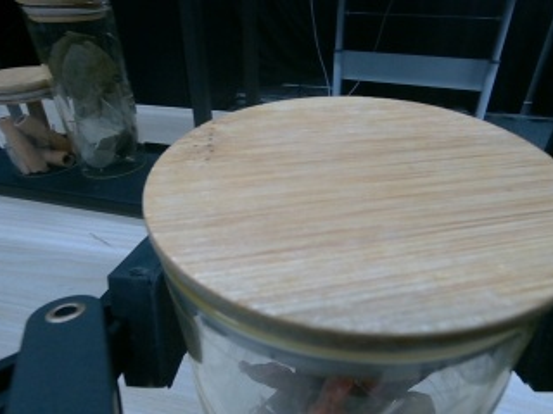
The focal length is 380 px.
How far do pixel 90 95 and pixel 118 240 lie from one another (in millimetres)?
130

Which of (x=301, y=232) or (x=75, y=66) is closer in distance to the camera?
(x=301, y=232)

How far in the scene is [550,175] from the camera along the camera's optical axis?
0.233ft

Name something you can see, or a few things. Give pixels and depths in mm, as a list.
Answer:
- wooden lid [367,207]: 64 mm
- jars [64,95]: 335 mm

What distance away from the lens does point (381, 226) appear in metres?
0.060

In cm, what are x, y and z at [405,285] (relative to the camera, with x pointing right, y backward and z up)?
(1.8, -5.0, -1.1)

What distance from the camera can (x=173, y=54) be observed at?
5.529 feet

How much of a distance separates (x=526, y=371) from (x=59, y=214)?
14.65 inches

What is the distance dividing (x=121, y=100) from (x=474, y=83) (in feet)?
6.160

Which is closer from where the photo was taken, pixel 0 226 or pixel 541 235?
pixel 541 235

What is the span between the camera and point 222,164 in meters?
0.075

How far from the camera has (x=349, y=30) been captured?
1.867 m

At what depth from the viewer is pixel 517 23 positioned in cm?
175.4

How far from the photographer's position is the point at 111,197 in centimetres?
34.6

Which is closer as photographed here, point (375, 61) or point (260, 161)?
point (260, 161)

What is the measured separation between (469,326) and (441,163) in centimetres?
4.0

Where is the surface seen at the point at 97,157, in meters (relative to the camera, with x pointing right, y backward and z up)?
(-0.169, -0.366, 0.047)

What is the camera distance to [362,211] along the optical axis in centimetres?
6.3
